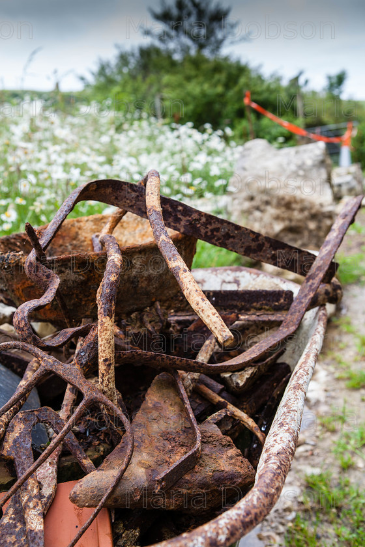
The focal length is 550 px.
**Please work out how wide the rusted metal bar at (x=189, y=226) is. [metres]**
Roughly 0.041 m.

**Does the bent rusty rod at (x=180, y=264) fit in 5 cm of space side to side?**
Yes

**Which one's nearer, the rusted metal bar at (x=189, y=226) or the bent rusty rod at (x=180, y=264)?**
The bent rusty rod, by the look of it.

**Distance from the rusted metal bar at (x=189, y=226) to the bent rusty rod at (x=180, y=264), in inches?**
roughly 9.4 in

